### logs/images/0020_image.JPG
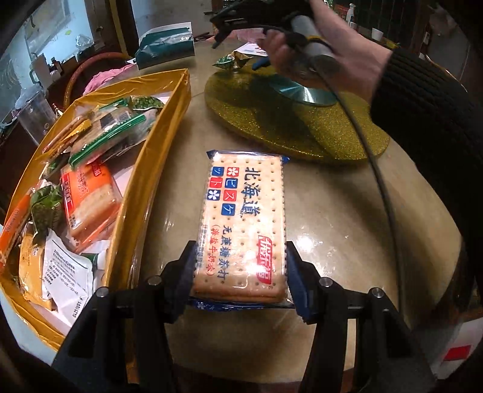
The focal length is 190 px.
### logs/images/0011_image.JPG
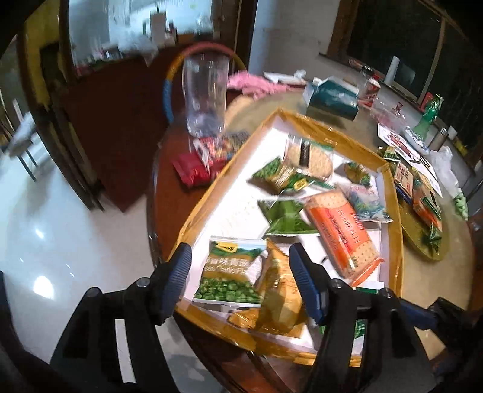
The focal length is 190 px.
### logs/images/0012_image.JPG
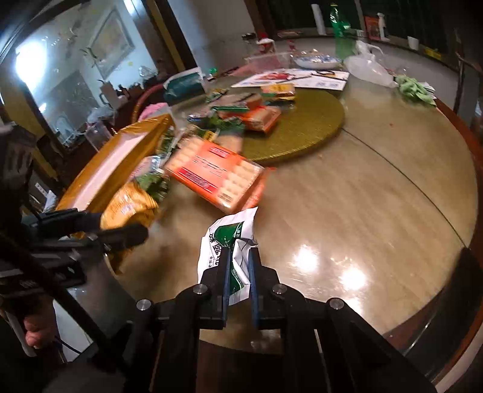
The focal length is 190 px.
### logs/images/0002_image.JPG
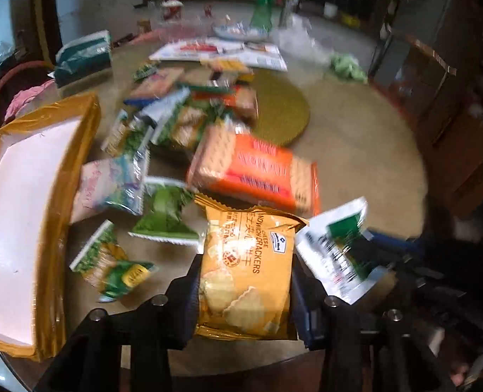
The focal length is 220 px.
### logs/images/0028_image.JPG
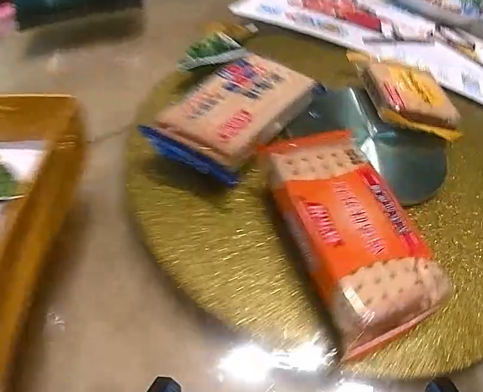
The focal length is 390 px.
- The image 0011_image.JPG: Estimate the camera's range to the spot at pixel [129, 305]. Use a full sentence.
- From the lens, the spot at pixel [129, 305] is about 5.7 cm away.
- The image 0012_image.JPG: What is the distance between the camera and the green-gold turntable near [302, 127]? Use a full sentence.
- The green-gold turntable near [302, 127] has a depth from the camera of 26.3 cm.
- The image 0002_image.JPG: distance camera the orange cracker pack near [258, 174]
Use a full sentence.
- Seen from the camera, the orange cracker pack near [258, 174] lies at a depth of 18.0 cm.
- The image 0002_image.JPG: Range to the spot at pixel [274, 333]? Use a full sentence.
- The range from the camera to the spot at pixel [274, 333] is 8.8 cm.
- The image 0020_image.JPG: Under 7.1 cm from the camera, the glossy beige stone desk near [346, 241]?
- Nope.
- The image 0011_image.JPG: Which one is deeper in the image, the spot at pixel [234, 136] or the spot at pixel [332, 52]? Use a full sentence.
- Given the spot at pixel [332, 52] and the spot at pixel [234, 136], the farther one from the lens is the spot at pixel [332, 52].
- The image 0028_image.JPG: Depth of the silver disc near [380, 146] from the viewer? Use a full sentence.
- The silver disc near [380, 146] has a depth from the camera of 25.8 cm.
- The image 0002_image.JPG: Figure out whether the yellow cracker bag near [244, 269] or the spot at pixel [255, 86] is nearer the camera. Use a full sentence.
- Depth-wise, of the spot at pixel [255, 86] and the yellow cracker bag near [244, 269], the nearer is the yellow cracker bag near [244, 269].
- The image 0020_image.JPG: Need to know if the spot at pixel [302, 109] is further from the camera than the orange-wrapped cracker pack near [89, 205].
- Yep.
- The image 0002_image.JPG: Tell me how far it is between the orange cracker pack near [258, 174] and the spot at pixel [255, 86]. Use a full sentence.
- Taking depth into account, the orange cracker pack near [258, 174] and the spot at pixel [255, 86] are 25.6 cm apart.
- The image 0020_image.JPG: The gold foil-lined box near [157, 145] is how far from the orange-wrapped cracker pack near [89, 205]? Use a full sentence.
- Going straight from the orange-wrapped cracker pack near [89, 205] to the gold foil-lined box near [157, 145] covers 7.6 cm.
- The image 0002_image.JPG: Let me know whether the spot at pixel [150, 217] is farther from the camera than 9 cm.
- Yep.
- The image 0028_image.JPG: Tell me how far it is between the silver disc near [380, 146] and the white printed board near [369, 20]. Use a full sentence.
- The distance separating the silver disc near [380, 146] and the white printed board near [369, 20] is roughly 23.7 cm.
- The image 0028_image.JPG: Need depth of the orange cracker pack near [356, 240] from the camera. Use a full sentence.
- The orange cracker pack near [356, 240] lies at roughly 17.3 cm from the camera.
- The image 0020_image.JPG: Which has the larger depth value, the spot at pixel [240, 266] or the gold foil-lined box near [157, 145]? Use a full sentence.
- Of the two, the spot at pixel [240, 266] and the gold foil-lined box near [157, 145], the farther is the gold foil-lined box near [157, 145].
